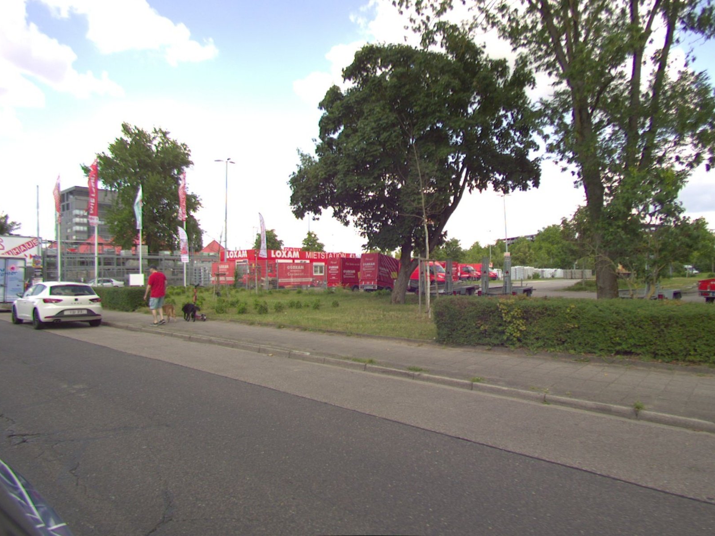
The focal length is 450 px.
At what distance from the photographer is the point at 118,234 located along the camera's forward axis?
6153 centimetres

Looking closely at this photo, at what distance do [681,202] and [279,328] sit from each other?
34.0ft

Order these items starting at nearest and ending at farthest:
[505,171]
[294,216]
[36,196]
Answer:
1. [505,171]
2. [294,216]
3. [36,196]

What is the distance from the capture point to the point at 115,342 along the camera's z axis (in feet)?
37.3

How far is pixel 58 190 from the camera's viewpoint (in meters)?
47.0

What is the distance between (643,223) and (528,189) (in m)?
8.30

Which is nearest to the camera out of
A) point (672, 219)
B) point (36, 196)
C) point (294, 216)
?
point (672, 219)

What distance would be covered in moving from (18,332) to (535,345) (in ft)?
48.2

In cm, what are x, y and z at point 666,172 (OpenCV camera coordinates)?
(686, -206, 963)

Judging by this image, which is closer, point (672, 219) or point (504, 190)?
point (672, 219)

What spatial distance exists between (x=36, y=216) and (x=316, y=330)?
103 ft

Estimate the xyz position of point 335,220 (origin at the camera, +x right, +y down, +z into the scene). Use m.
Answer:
(-1.05, -2.22, 21.66)

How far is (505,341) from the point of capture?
8.20 m

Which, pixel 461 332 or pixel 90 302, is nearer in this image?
pixel 461 332

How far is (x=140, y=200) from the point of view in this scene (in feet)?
173

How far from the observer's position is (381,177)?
1752 cm

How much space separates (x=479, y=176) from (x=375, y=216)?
541 centimetres

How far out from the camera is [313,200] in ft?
62.5

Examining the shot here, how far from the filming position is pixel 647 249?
34.0 feet

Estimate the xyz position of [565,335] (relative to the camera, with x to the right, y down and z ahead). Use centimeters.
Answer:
(362, 114, 761)

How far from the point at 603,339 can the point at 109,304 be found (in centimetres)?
2061

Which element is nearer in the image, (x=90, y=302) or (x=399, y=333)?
(x=399, y=333)

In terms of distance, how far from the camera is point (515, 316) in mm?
8069
